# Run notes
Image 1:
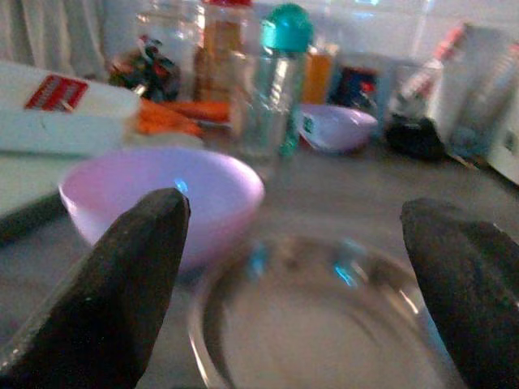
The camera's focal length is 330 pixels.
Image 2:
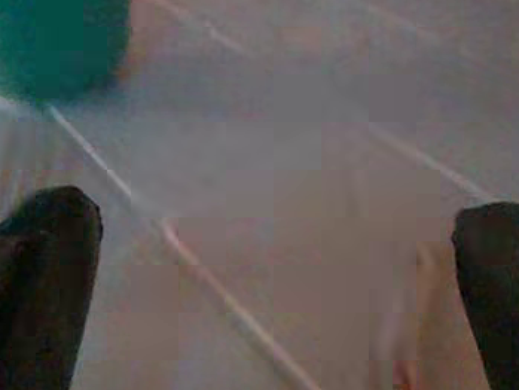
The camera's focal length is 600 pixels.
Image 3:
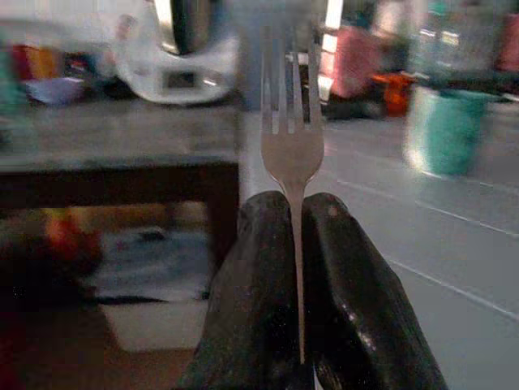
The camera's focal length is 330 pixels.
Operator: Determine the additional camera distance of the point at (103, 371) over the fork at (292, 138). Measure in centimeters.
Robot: 82.0 cm
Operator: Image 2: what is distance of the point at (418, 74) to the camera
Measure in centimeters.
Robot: 28.8 cm
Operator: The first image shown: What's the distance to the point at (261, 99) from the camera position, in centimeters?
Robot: 42.2 cm
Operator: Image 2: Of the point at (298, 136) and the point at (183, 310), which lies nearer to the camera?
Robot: the point at (183, 310)
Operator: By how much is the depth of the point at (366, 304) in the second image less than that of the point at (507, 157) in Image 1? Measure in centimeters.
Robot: 34.0 cm
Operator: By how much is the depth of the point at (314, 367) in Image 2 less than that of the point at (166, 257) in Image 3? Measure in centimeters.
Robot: 83.6 cm
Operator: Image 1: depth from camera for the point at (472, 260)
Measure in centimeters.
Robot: 6.7 cm
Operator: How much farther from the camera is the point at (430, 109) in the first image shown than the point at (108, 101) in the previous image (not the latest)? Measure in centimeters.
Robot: 35.5 cm
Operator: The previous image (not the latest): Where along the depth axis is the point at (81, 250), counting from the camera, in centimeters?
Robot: 8.9 cm
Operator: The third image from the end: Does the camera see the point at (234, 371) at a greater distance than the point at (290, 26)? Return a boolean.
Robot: false
